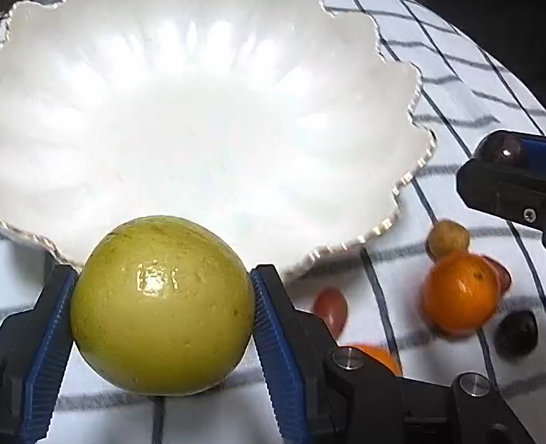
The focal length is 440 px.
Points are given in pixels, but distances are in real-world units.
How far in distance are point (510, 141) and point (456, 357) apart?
12.5cm

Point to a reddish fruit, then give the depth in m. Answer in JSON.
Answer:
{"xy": [331, 307], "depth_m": 0.226}

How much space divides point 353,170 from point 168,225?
0.604ft

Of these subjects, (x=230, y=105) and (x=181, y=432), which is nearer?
(x=181, y=432)

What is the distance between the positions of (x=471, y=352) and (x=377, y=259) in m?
0.08

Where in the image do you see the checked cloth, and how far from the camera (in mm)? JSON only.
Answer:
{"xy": [456, 46], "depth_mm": 407}

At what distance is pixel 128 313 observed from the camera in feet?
0.31

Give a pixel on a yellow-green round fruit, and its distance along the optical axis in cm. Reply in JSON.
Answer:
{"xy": [162, 303], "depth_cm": 9.6}

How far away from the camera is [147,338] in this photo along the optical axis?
0.09 metres

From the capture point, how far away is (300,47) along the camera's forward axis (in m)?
0.33

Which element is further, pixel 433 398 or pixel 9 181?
pixel 9 181

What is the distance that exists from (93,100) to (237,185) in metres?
0.13

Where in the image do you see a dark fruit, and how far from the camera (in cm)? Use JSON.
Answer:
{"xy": [516, 333], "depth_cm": 22.3}

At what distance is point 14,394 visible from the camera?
0.204 feet

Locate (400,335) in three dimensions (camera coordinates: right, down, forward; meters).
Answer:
(0.074, 0.064, 0.236)

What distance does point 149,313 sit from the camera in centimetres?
9.4

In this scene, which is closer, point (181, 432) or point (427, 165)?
point (181, 432)

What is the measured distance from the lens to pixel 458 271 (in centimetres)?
22.5

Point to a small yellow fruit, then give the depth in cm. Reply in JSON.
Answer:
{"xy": [449, 238], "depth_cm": 25.3}

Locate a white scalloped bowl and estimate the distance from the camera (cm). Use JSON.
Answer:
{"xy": [188, 46], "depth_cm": 33.3}

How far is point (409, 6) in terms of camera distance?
440mm

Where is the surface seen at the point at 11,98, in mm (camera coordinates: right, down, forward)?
(-167, -79, 240)

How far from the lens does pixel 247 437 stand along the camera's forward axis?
19.4 cm
